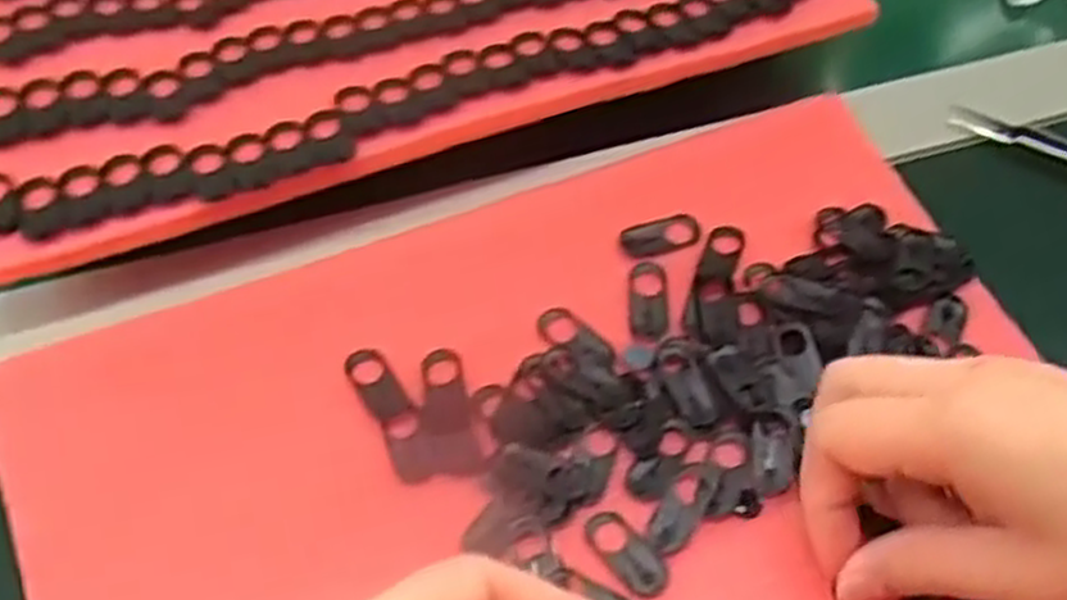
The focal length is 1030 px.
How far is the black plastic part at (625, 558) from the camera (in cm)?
32.4
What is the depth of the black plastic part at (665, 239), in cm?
39.0
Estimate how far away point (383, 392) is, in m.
0.350
